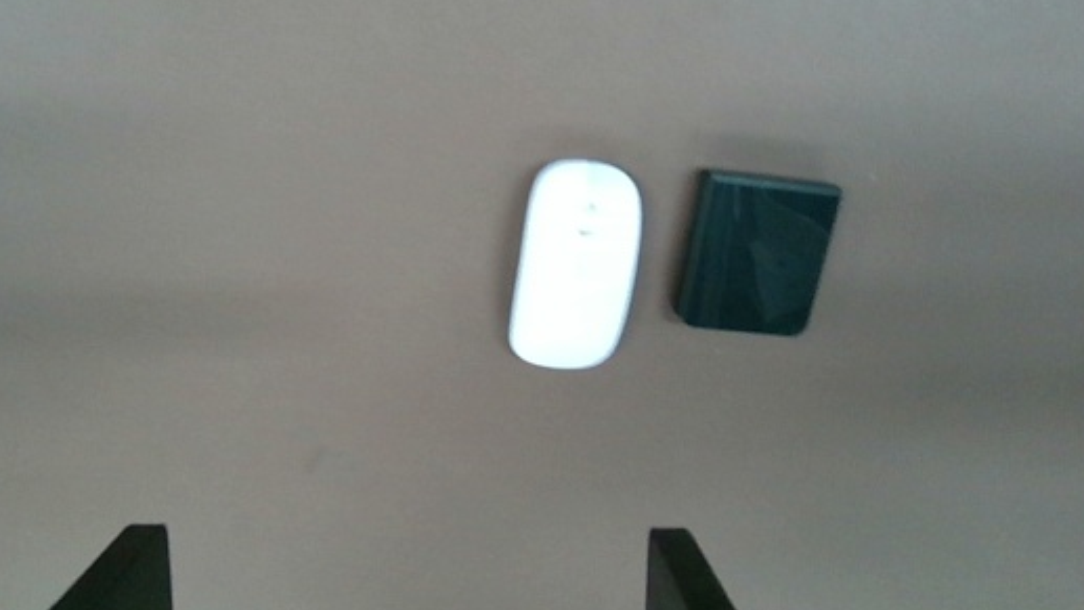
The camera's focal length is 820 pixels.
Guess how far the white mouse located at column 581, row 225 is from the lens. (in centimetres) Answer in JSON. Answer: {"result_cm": 40.5}
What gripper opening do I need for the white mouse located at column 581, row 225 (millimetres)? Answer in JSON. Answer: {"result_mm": 58}
